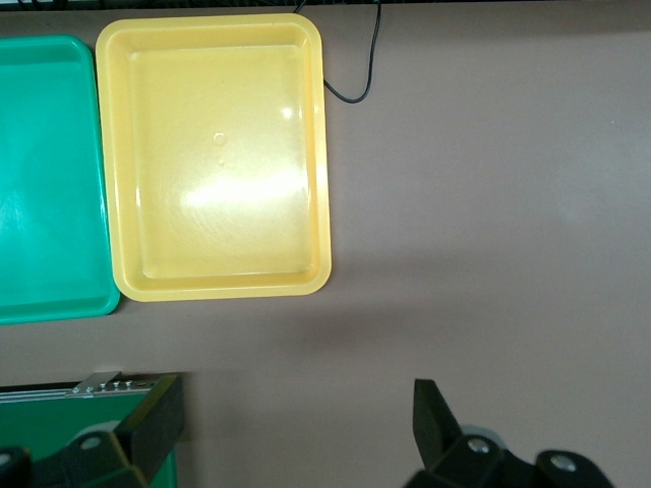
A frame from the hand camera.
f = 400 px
Horizontal and vertical move so the jaws point at the yellow tray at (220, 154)? left: 121 millimeters and up: 136 millimeters
How far does the camera sit from the yellow tray? 493 millimeters
